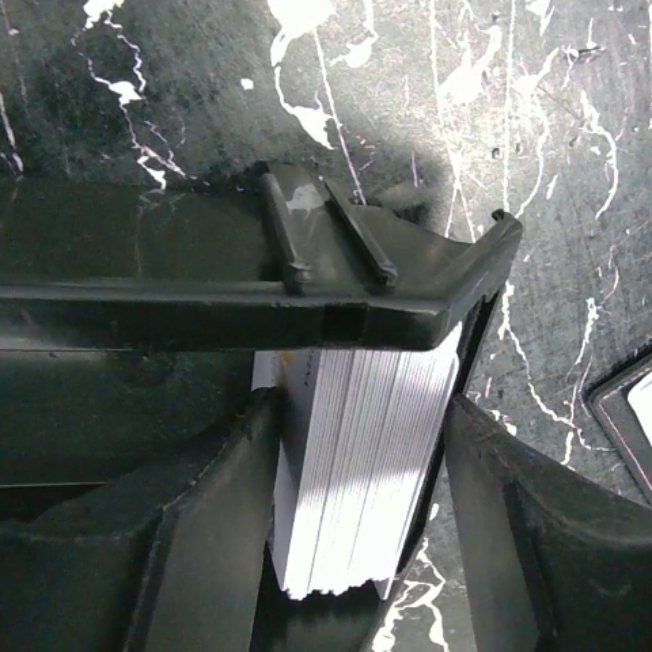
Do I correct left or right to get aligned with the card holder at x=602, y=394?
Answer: Confirmed: right.
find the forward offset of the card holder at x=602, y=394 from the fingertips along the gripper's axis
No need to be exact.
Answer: 0.04 m.
